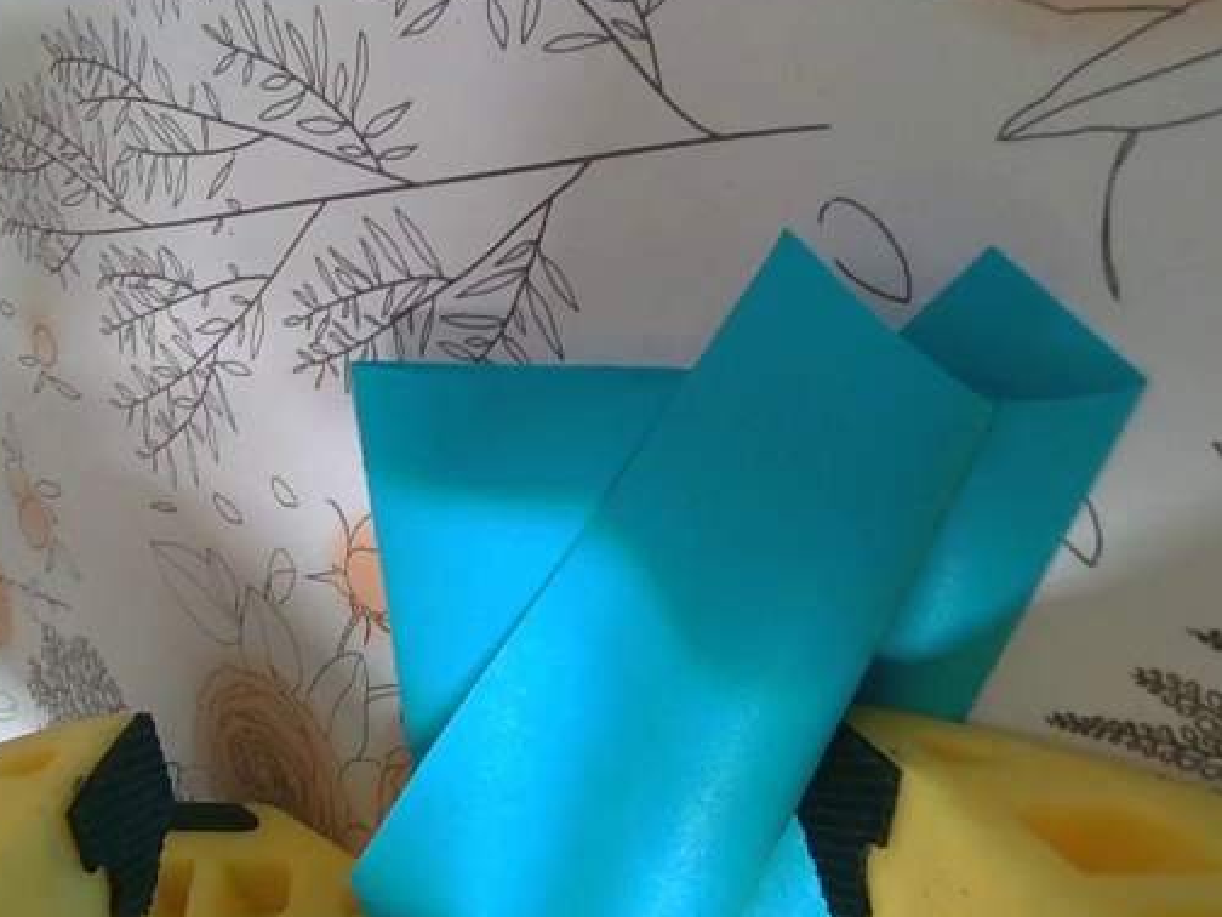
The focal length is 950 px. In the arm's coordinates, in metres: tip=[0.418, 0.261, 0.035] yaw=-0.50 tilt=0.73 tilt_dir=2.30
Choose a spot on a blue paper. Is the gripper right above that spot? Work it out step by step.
Blue paper: pixel (665, 624)
Going straight down, the gripper lands at: (541, 714)
Gap right in the picture ≈ 0.014 m
Gap up in the picture ≈ 0.014 m
Picture right, in the arm's axes = (cos(yaw), sin(yaw)) = (cos(-0.50), sin(-0.50)) = (0.878, -0.479)
Picture up, in the arm's axes = (-sin(yaw), cos(yaw)) = (0.479, 0.878)
Move = gap right × picture right + gap up × picture up = 0.014 × (0.878, -0.479) + 0.014 × (0.479, 0.878) = (0.019, 0.006) m
New position = tip + move = (0.418, 0.261) + (0.019, 0.006) = (0.437, 0.267) m
Distance to move = √(0.019² + 0.006²) = 0.01992 m
Lined up (within 0.02 m)? 0.01992 < 0.02, so yes
